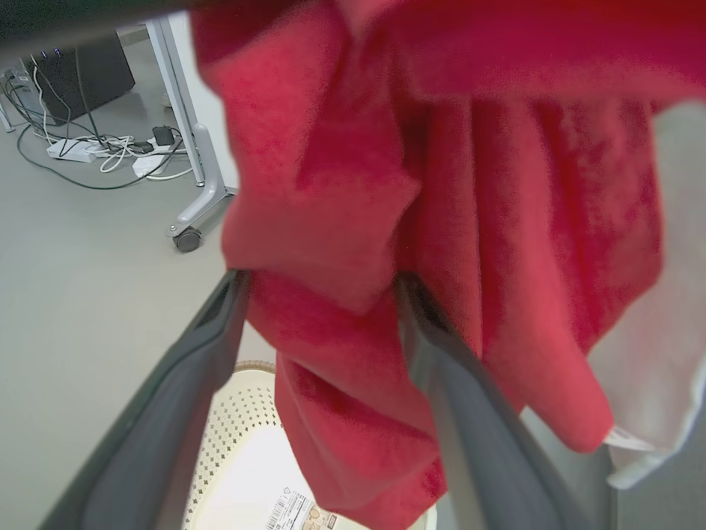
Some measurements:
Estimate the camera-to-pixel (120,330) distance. 68.0 cm
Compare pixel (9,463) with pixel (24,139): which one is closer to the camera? pixel (9,463)
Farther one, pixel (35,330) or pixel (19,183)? pixel (19,183)
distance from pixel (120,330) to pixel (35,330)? 19.0 cm
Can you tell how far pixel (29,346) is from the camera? 65.2 cm
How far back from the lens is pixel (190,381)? 6.7 cm
